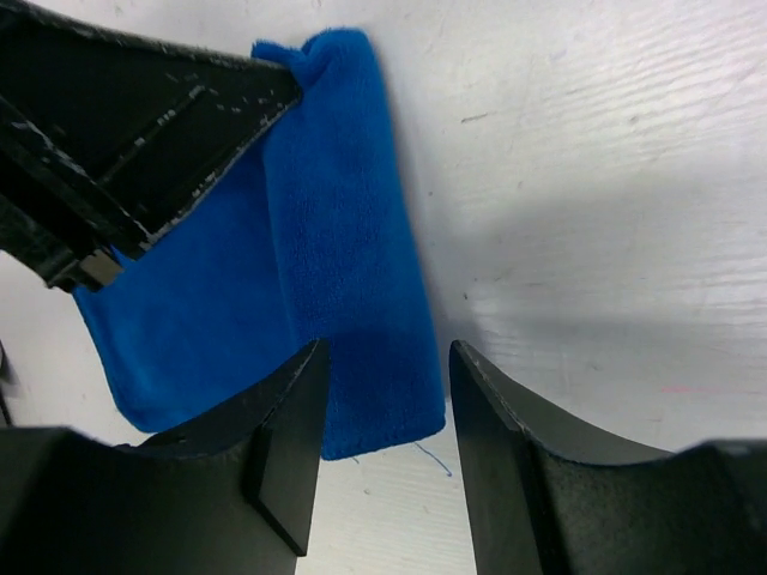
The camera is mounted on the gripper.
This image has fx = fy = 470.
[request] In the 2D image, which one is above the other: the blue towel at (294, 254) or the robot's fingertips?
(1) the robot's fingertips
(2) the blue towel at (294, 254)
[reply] (2)
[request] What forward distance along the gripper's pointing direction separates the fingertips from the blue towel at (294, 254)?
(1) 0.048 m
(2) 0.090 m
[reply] (1)
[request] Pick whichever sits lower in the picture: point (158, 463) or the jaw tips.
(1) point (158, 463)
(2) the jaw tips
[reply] (1)
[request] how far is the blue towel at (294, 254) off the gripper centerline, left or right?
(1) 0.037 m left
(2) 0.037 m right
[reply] (1)
